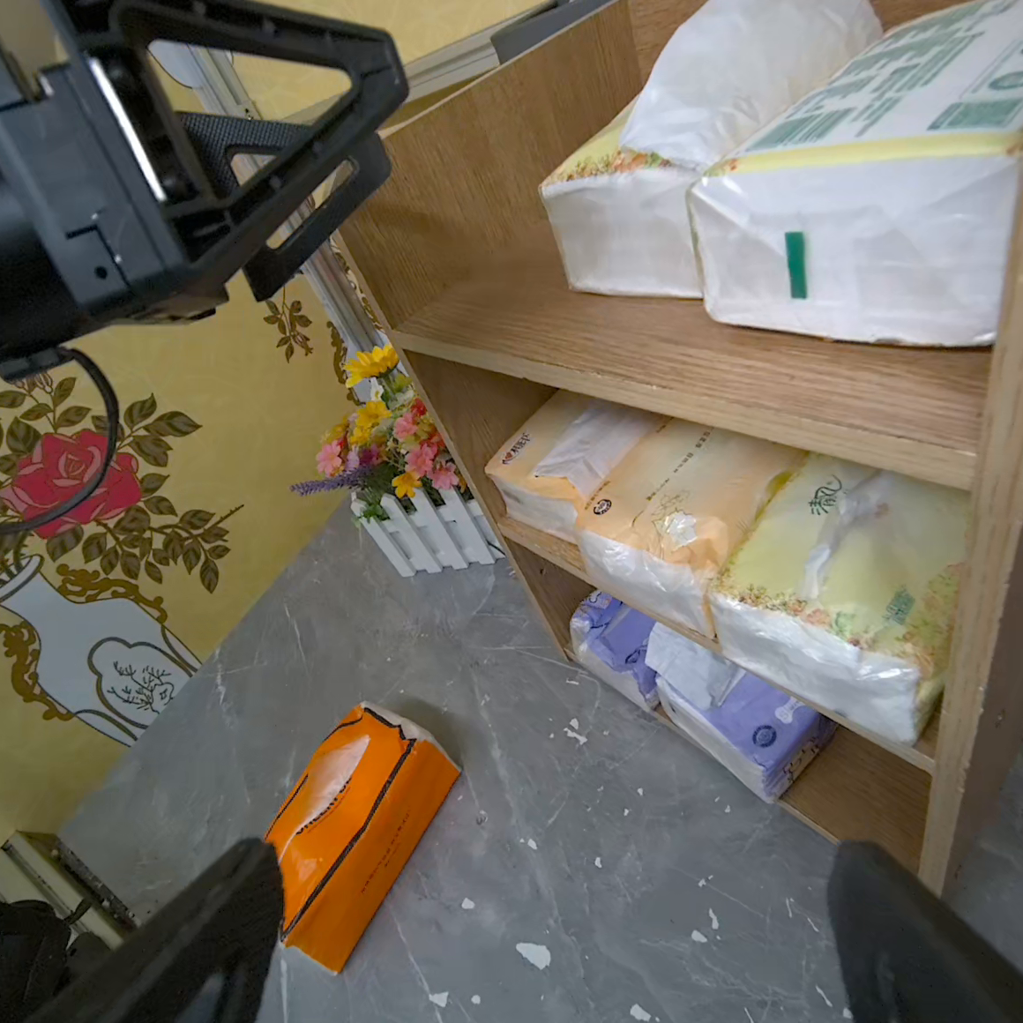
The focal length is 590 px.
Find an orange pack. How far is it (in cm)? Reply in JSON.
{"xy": [359, 810], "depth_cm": 43.0}
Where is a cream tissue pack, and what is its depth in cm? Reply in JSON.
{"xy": [853, 218], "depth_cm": 16.3}
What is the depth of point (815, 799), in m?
0.39
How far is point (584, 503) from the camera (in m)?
0.35
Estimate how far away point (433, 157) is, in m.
0.33
